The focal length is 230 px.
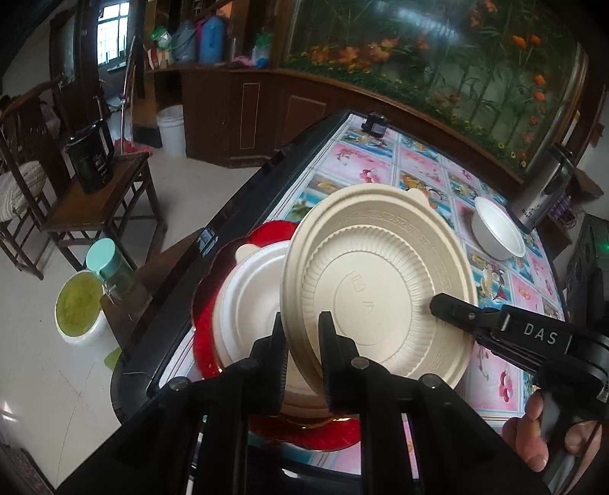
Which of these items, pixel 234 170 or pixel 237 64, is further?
pixel 234 170

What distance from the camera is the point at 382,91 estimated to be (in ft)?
3.291

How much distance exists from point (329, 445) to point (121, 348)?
1.557ft

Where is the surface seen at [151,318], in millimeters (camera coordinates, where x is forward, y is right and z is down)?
(191, -148, 60)

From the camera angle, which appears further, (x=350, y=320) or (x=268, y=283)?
(x=268, y=283)

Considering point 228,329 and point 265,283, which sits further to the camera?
point 265,283

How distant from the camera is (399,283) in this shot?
171mm

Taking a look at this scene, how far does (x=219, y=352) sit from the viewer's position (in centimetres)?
13.6

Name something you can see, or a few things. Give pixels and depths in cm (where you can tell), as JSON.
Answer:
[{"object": "white bowl", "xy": [498, 232]}, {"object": "black jug", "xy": [91, 163]}, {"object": "red plate", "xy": [205, 342], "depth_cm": 14.6}, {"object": "steel flask", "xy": [547, 190]}, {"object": "white plate", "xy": [251, 301], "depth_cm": 16.4}, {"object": "beige plate", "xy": [381, 273], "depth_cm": 16.8}]

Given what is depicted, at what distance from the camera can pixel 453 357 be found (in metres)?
0.127

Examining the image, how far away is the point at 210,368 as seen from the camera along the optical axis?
13.7 centimetres

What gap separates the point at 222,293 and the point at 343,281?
8.5 centimetres

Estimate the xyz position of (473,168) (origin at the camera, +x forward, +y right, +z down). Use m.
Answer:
(1.045, 1.026, -0.536)

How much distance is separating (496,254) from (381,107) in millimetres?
1091

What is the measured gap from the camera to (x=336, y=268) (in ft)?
0.510

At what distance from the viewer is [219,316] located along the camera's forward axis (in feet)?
0.480

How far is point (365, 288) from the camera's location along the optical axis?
0.162 metres

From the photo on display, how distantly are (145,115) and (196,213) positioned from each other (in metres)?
1.175
